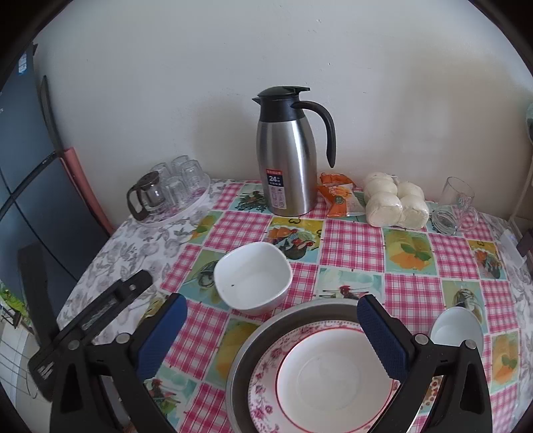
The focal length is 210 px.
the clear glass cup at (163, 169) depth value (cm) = 57.9
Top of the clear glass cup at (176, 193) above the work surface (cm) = 9.2
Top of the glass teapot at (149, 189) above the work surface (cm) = 11.0
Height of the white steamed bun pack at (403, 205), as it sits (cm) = 7.4
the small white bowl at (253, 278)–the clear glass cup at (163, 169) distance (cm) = 49.0
